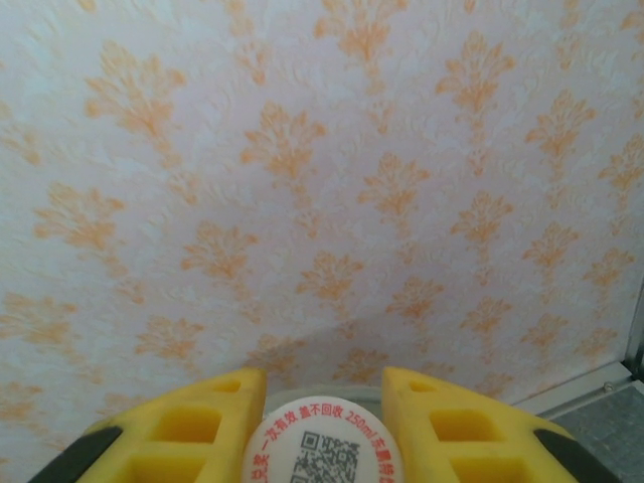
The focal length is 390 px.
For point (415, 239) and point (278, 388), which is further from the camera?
point (278, 388)

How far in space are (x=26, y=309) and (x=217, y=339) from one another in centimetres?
14.1

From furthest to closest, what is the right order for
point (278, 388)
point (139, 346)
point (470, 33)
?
point (278, 388) → point (139, 346) → point (470, 33)

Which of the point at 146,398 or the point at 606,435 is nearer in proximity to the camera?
the point at 146,398

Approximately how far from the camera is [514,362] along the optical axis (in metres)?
0.464

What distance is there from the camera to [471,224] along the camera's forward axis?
1.125ft

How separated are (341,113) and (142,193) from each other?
0.144m

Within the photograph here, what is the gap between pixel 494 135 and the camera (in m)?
0.302

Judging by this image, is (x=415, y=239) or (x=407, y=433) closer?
(x=407, y=433)

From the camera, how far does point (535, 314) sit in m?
0.429

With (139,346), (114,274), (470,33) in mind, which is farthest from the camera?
(139,346)

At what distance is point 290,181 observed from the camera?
28.2 centimetres

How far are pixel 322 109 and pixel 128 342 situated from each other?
0.789 feet

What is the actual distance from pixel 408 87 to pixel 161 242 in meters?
0.204

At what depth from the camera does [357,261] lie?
1.094 ft

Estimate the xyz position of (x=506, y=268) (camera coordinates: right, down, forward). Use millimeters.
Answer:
(176, 29, 381)

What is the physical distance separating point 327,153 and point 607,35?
0.721ft

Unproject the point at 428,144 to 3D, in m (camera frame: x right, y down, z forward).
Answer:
(0.076, -0.070, 0.293)

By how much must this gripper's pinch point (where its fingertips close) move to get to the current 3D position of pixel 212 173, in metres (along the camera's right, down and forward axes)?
(-0.077, -0.079, 0.172)

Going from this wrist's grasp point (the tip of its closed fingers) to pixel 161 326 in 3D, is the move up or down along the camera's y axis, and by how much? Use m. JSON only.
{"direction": "down", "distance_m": 0.037}

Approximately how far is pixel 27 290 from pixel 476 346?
16.39 inches

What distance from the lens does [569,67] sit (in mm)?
288

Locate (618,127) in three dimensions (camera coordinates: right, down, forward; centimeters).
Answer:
(24.4, -9.3, 32.5)

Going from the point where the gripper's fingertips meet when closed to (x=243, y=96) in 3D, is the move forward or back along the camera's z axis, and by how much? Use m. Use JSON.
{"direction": "forward", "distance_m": 0.152}

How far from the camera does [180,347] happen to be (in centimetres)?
33.4

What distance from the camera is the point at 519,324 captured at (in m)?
0.431

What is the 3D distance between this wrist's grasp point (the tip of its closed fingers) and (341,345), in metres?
0.296
